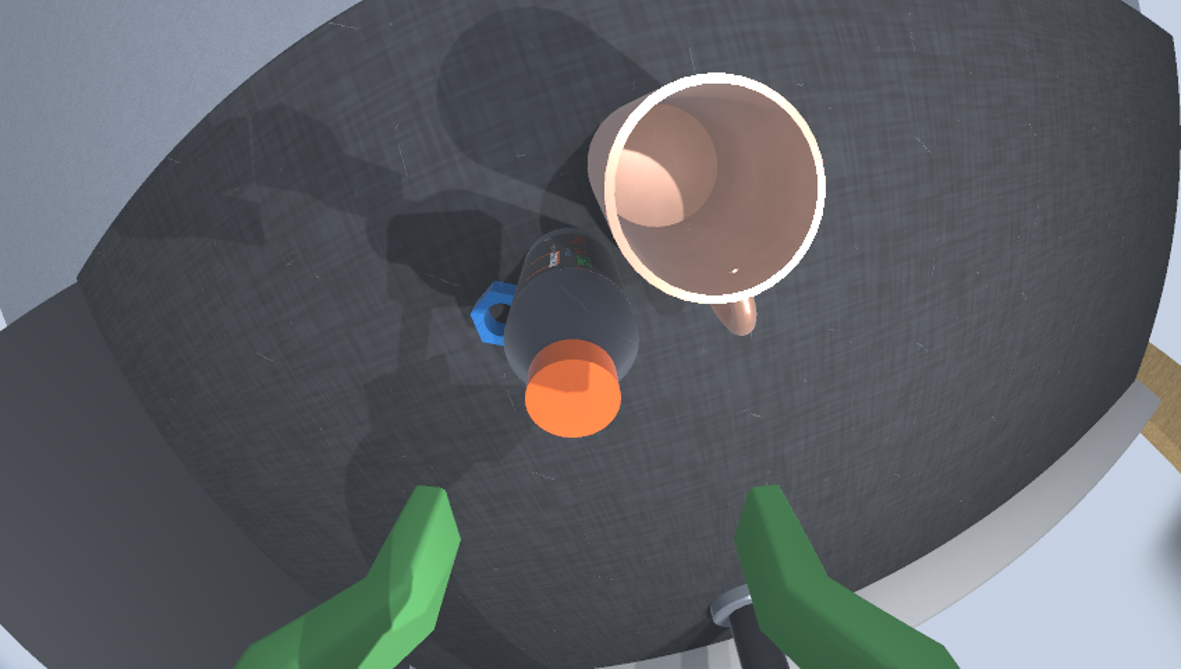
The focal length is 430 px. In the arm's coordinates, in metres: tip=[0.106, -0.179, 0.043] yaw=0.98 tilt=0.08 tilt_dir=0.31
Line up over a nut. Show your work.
Nut: at (486, 321)
Spot straight below the gripper: (587, 401)
Gap right in the image ≈ -0.053 m
Gap up in the image ≈ -0.023 m (as if seen from straight overhead; perspective puts the point's pixel above the landing spot)
Image right, in the arm's axes = (cos(yaw), sin(yaw)) = (cos(0.98), sin(0.98)) = (0.557, 0.830)
Image up, in the arm's axes = (-sin(yaw), cos(yaw)) = (-0.830, 0.557)
Move = gap right * image right + gap up * image up = -0.053 * (0.557, 0.830) + (-0.023) * (-0.830, 0.557) = (-0.010, -0.057) m
Target = tip + move = (0.106, -0.179) + (-0.010, -0.057) = (0.096, -0.236) m
Distance to move = sqrt((-0.010)^2 + (-0.057)^2) = 0.058 m
Lined up before moving (within 0.02 m)? 0.058 >= 0.02, so no
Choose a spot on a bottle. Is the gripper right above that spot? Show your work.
Bottle: at (571, 333)
Spot straight below the gripper: (587, 401)
Gap right in the image ≈ -0.004 m
Gap up in the image ≈ 0.015 m
Image right, in the arm's axes = (cos(yaw), sin(yaw)) = (cos(0.98), sin(0.98)) = (0.557, 0.830)
Image up, in the arm's axes = (-sin(yaw), cos(yaw)) = (-0.830, 0.557)
Move = gap right * image right + gap up * image up = -0.004 * (0.557, 0.830) + 0.015 * (-0.830, 0.557) = (-0.015, 0.005) m
Target = tip + move = (0.106, -0.179) + (-0.015, 0.005) = (0.091, -0.174) m
Distance to move = sqrt((-0.015)^2 + 0.005^2) = 0.016 m
Lined up (within 0.02 m)? 0.016 < 0.02, so yes
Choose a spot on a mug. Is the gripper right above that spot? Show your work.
Mug: at (710, 190)
Spot straight below the gripper: (587, 401)
Gap right in the image ≈ 0.074 m
Gap up in the image ≈ 0.050 m
Image right, in the arm's axes = (cos(yaw), sin(yaw)) = (cos(0.98), sin(0.98)) = (0.557, 0.830)
Image up, in the arm's axes = (-sin(yaw), cos(yaw)) = (-0.830, 0.557)
Move = gap right * image right + gap up * image up = 0.074 * (0.557, 0.830) + 0.050 * (-0.830, 0.557) = (0.000, 0.089) m
Target = tip + move = (0.106, -0.179) + (0.000, 0.089) = (0.106, -0.090) m
Distance to move = sqrt(0.000^2 + 0.089^2) = 0.089 m
Lined up (within 0.02 m)? 0.089 >= 0.02, so no
